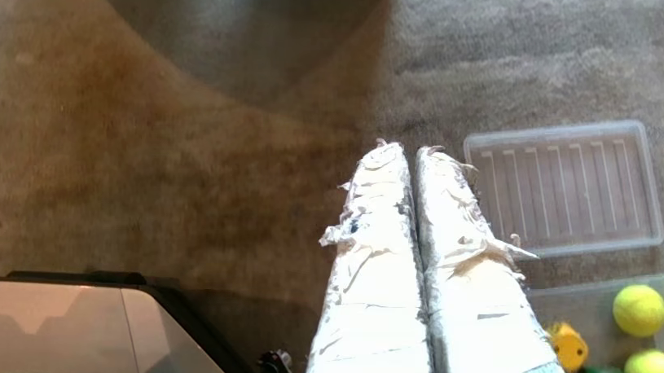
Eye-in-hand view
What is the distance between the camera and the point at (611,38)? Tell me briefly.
About 765 mm.
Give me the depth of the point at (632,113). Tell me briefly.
About 744 mm from the camera.
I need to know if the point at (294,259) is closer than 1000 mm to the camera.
yes
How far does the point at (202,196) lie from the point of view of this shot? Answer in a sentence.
The camera is 764 mm from the point at (202,196).
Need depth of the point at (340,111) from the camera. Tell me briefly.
Depth: 770 mm.
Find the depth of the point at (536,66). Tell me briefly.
Maybe 764 mm.
